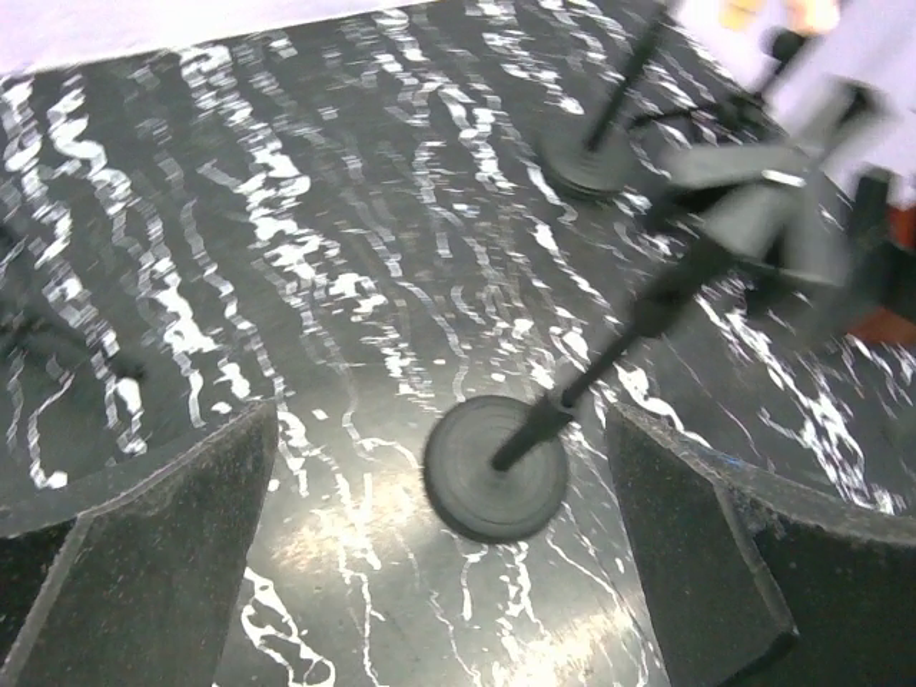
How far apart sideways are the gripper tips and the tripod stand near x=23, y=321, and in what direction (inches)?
12.1 inches left.
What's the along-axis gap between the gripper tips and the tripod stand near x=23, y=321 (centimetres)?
19.0 centimetres.
